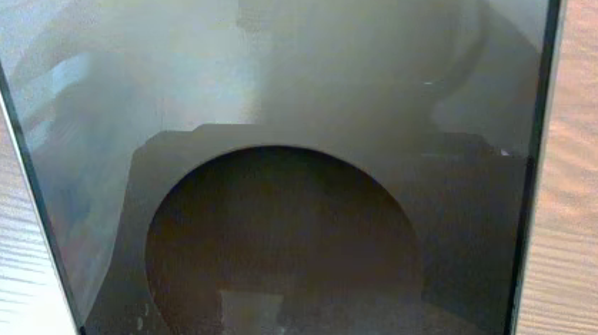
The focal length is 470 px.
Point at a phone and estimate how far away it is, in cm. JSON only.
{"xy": [276, 111], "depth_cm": 7.3}
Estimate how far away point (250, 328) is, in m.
0.086
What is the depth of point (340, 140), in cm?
7.4
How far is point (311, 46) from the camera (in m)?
0.069
